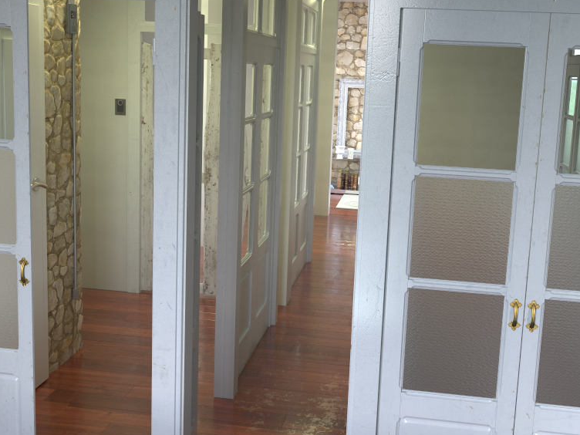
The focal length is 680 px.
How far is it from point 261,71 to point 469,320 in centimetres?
238

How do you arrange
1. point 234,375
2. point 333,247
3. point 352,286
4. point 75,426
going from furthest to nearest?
point 333,247 → point 352,286 → point 234,375 → point 75,426

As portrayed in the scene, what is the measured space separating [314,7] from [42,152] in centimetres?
316

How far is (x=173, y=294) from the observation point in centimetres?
276

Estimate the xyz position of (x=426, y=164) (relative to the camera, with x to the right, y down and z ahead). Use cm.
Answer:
(50, -19, 249)

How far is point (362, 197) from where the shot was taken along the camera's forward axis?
8.36 feet

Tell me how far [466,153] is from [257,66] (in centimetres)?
212

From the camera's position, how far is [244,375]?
176 inches

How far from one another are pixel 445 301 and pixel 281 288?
3189mm

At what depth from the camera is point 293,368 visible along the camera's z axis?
15.0 feet

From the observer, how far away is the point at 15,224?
285cm

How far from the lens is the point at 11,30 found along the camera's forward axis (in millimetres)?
2664

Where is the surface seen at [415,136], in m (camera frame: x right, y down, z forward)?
(0.46, -0.29, 2.47)

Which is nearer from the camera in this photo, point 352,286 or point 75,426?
point 75,426

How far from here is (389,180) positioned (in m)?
2.50

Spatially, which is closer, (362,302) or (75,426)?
(362,302)

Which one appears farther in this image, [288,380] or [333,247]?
[333,247]

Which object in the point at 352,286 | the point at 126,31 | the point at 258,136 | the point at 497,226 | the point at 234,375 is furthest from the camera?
the point at 352,286

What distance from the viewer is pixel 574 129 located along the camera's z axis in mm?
2370

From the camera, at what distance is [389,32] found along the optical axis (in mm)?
2391

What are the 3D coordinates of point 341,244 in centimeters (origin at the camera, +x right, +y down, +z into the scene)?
(58, 31, 770)

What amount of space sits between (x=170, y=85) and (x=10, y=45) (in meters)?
0.68

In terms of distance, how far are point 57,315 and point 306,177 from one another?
297cm
